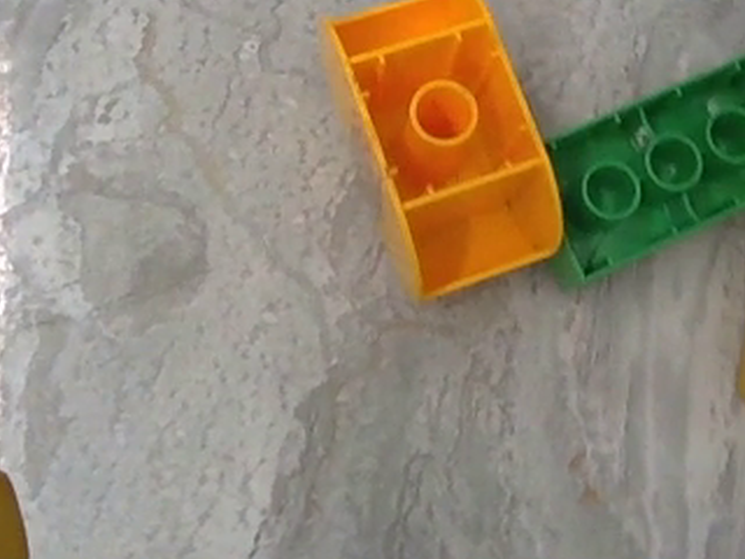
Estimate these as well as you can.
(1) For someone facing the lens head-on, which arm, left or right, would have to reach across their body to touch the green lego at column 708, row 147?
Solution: Right
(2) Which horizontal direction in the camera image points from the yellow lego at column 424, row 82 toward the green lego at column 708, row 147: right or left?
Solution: Right
